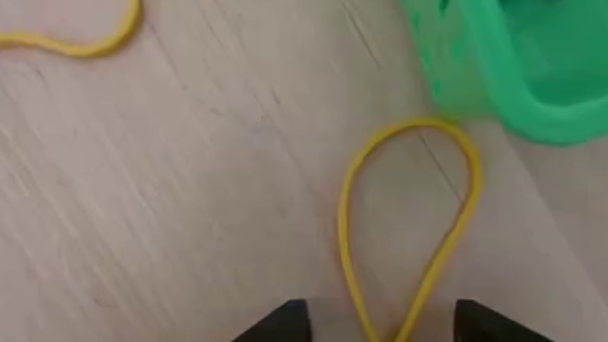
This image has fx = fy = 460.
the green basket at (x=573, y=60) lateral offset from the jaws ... 41 mm to the right.
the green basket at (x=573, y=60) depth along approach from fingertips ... 13 mm.
